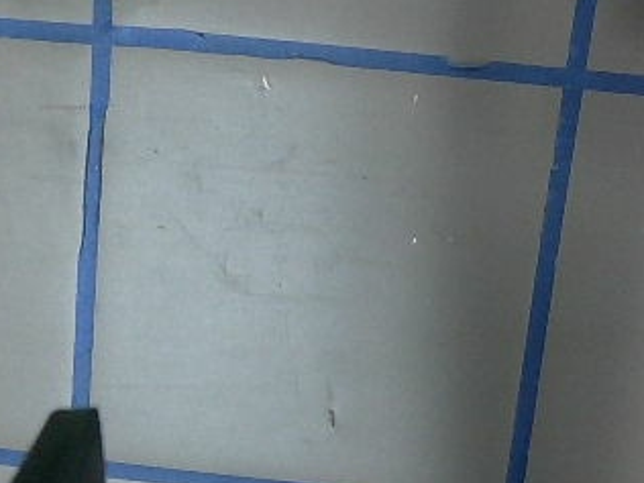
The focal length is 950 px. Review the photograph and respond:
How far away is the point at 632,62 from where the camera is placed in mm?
466

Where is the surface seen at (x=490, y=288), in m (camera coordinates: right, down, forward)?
(0.087, 0.024, 0.497)

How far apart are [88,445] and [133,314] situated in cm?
37.8

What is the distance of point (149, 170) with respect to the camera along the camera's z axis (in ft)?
1.605

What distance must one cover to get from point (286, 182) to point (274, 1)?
3.59 inches

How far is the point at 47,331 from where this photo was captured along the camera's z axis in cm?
51.2

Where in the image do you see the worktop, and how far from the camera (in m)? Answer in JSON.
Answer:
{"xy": [306, 237], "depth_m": 0.494}

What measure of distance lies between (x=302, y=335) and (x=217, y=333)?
0.045m

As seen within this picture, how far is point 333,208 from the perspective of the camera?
0.490 metres

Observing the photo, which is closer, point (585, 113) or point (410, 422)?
point (585, 113)

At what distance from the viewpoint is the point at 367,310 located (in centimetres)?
50.2

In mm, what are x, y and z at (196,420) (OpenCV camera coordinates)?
(-68, 97, 521)

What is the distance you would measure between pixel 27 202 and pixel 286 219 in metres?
0.135

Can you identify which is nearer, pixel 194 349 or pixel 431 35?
pixel 431 35

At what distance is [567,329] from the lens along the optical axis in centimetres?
50.0

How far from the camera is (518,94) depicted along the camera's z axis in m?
0.472

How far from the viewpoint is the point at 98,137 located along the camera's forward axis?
1.596 feet
